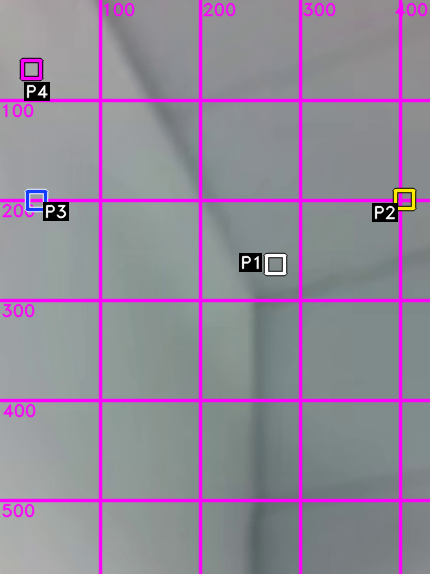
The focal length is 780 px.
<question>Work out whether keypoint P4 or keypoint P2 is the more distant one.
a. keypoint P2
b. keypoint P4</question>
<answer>a</answer>
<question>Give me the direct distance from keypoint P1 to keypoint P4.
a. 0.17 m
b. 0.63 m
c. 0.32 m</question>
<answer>b</answer>
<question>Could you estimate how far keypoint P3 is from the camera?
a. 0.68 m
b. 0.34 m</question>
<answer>a</answer>
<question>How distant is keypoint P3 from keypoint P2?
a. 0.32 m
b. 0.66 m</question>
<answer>b</answer>
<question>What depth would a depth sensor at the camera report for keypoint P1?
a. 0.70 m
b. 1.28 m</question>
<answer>b</answer>
